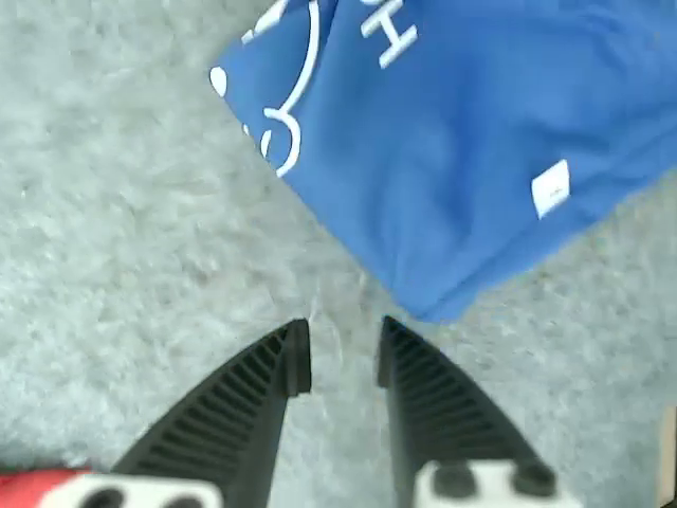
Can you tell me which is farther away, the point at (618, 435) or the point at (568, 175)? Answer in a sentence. The point at (618, 435) is the more distant one.
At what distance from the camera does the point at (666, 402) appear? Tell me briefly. 24.4 centimetres, roughly.
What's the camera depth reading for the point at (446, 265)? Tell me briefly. Approximately 19.4 centimetres.
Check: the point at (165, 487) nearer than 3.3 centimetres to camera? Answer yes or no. no
